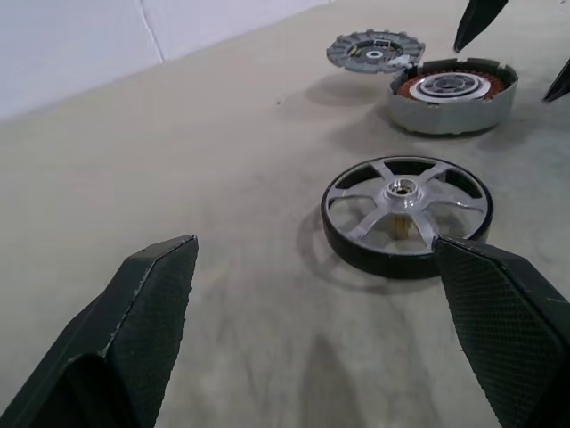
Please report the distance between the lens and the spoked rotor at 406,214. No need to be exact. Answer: I'd say 17 centimeters.
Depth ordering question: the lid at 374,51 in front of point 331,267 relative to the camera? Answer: No.
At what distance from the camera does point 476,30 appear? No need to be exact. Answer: That's 25 centimeters.
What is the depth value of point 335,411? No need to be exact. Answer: The depth is 13 centimeters.
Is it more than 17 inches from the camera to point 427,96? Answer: No.
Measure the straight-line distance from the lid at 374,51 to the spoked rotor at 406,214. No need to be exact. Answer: My estimate is 24 centimeters.
